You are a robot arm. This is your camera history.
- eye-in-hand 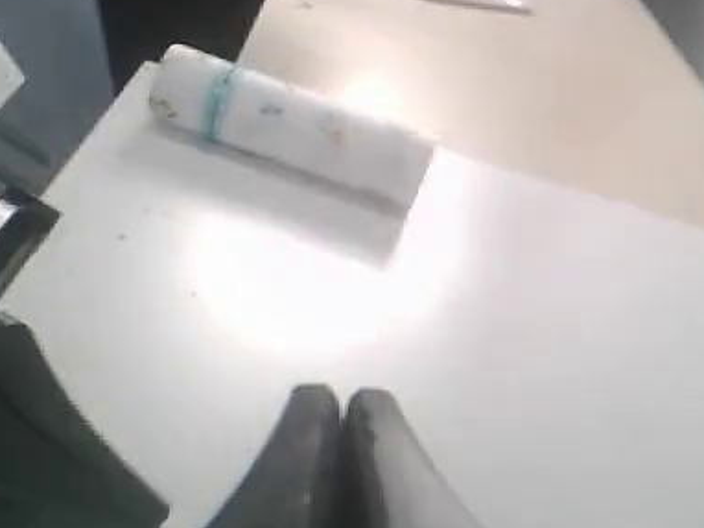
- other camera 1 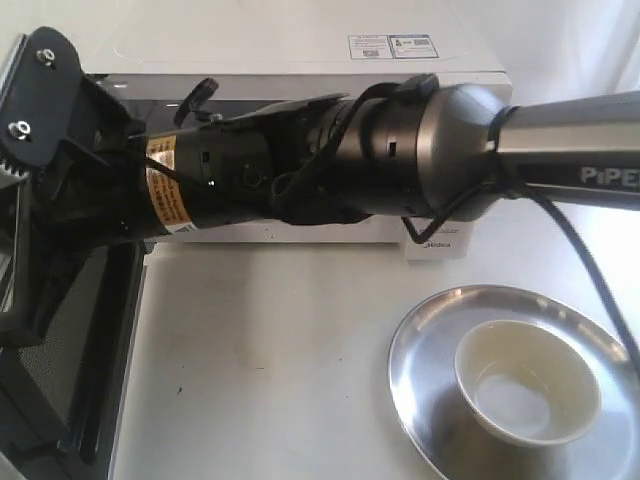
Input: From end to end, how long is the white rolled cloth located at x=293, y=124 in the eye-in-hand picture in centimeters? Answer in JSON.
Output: {"estimate_cm": 23.8}
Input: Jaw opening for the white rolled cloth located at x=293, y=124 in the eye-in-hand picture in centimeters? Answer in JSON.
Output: {"estimate_cm": 6.6}
